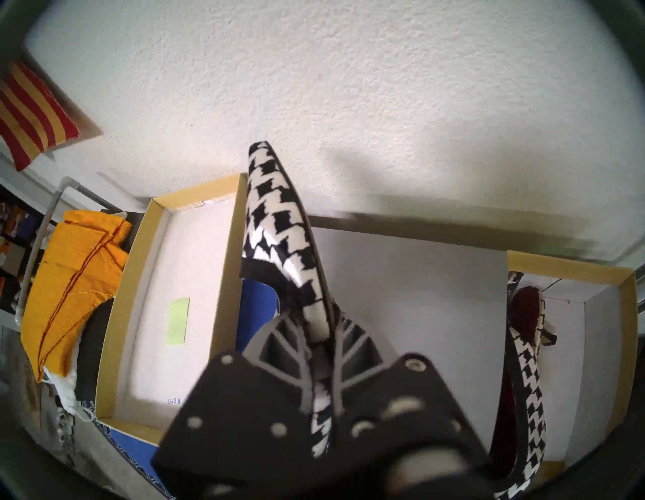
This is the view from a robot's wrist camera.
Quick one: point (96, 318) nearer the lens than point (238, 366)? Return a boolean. False
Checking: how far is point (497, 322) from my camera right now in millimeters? 160
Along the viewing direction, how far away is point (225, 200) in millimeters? 323
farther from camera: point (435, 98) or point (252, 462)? point (435, 98)
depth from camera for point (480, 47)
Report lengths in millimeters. 111
